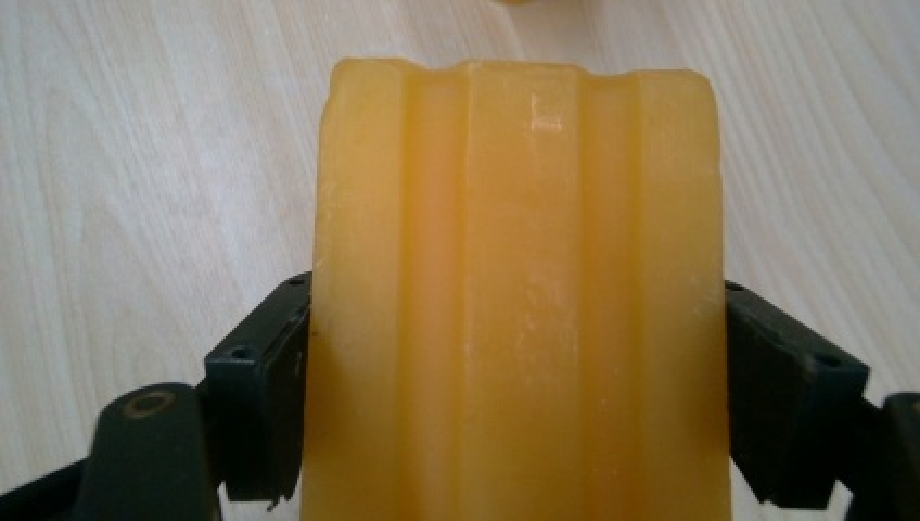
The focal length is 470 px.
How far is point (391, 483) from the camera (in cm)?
7.2
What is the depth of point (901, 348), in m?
0.178
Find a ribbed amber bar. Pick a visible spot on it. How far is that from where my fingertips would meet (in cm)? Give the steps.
Where the fingertips would meet: pixel (496, 287), depth ≈ 11.2 cm
Ribbed amber bar: pixel (517, 294), depth ≈ 7.3 cm
Ahead = object depth − fingertip depth = 7.3 − 11.2 = -3.9 cm
Right of the fingertips ≈ 0.0 cm
Down from the fingertips ≈ -0.1 cm
Straight-line distance = √(ahead² + right² + down²) = √((-3.9)² + 0.0² + (-0.1)²) = 3.9 cm
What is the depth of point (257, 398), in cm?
6.3
